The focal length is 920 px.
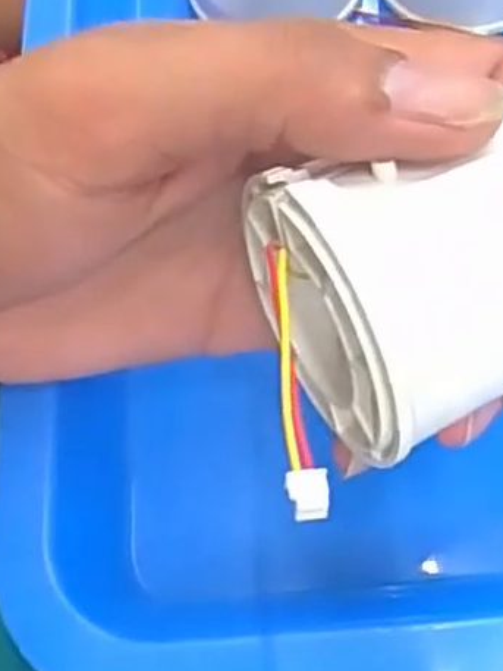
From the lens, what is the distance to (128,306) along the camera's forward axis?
19.9cm

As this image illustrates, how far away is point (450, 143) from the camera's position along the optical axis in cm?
14.2

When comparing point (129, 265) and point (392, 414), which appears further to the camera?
point (129, 265)

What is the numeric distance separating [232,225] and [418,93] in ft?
0.193

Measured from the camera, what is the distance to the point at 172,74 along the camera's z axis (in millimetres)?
143

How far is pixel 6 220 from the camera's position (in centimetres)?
15.4

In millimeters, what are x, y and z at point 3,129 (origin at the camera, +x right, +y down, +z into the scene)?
(-39, -32, 148)

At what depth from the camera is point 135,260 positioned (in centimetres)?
19.2

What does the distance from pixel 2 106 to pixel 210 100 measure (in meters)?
0.033

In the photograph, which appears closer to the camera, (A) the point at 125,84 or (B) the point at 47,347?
(A) the point at 125,84

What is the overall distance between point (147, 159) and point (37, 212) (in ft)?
0.065

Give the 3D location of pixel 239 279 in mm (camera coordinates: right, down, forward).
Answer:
(-2, -12, 200)

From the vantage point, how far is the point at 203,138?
148 mm

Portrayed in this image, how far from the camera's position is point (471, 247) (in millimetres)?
151

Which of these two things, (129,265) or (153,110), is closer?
(153,110)

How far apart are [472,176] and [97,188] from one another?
6.1 centimetres

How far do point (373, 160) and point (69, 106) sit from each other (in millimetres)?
48

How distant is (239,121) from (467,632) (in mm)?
113

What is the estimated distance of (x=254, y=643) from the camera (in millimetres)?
190

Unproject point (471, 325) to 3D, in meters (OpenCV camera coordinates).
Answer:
(0.037, -0.002, 0.153)

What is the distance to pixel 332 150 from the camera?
14.4 cm
